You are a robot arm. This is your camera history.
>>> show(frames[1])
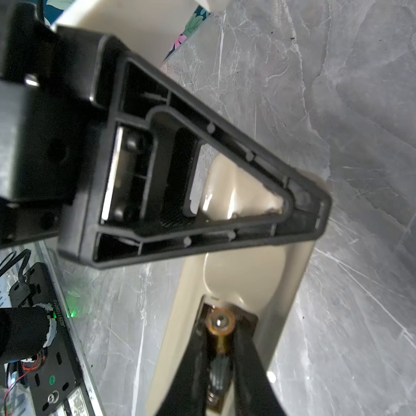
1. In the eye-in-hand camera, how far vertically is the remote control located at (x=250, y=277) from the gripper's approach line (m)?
up by 0.022 meters
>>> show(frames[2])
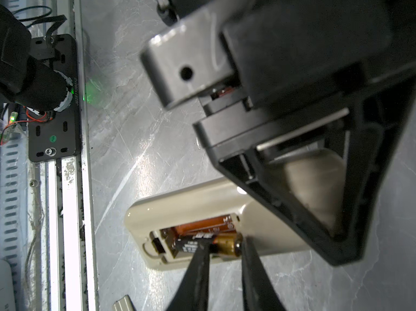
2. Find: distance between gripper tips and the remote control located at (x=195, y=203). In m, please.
0.025 meters
